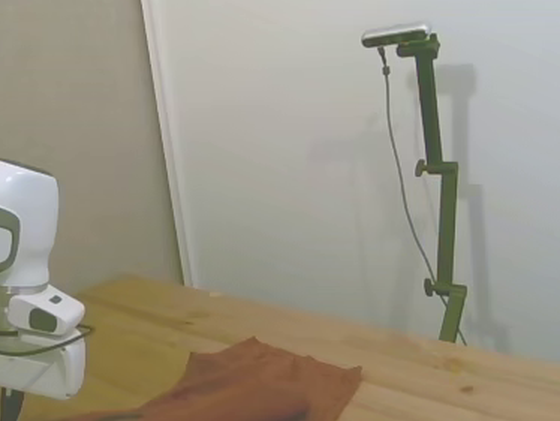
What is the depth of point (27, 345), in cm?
66.5
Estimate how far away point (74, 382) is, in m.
0.66
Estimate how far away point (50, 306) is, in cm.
65.1
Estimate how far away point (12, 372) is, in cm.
66.7
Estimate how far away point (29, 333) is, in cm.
64.9
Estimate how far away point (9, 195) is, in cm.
61.4
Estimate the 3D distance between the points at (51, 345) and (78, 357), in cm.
3.3
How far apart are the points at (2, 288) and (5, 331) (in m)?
0.06
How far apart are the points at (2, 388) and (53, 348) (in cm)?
8.3
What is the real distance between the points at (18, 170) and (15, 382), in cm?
24.3
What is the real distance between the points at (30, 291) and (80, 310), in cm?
6.3
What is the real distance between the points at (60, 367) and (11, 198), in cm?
19.8
